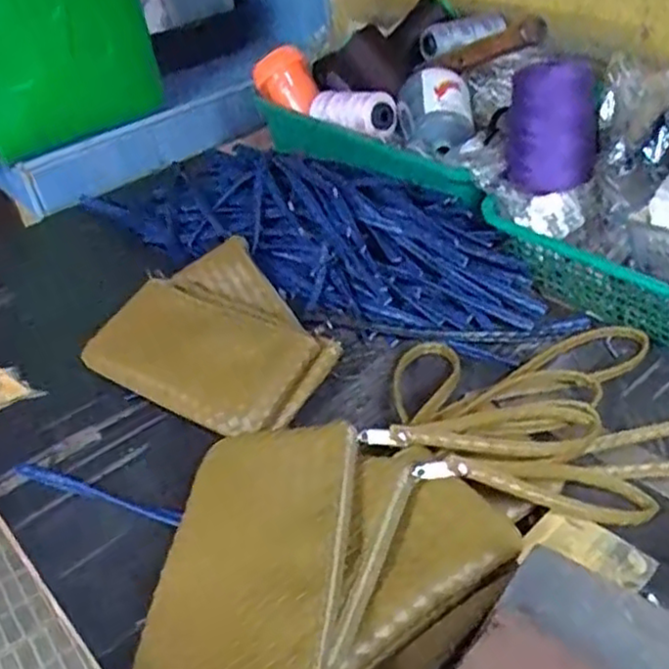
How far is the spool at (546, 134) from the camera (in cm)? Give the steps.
Opposite edges: (550, 61), (549, 193)
True span: about 12.7 cm
Span in pixels = sqrt((550 - 549)^2 + (193 - 61)^2) = 132 px
Focal length: about 700 px
Depth = focal length * true span / span in pixels = 700 * 12.7 / 132 = 67.3 cm
